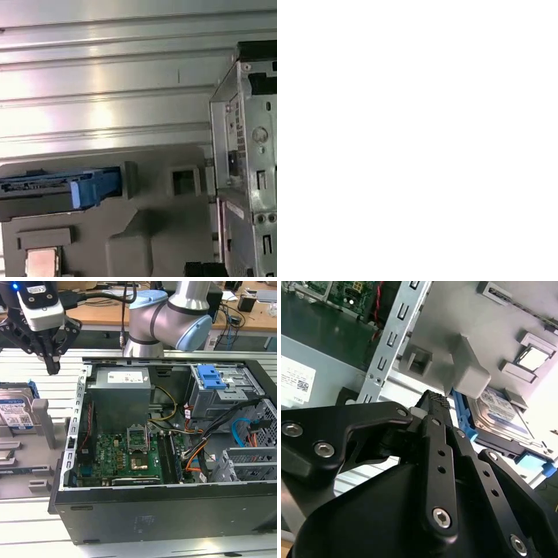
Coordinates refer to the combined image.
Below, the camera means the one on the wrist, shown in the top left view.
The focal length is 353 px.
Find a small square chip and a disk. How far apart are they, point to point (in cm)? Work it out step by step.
Small square chip: pixel (42, 263), depth ≈ 35.4 cm
Disk: pixel (24, 194), depth ≈ 22.1 cm
Gap in the image plane ≈ 10.0 cm
Depth gap = 35.4 − 22.1 = 13.3 cm
Distance = √(gap in the image plane² + depth gap²) = √(10.0² + 13.3²) = 16.6 cm
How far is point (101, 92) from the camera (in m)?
0.382
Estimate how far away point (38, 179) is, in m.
0.228
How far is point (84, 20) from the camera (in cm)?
38.5
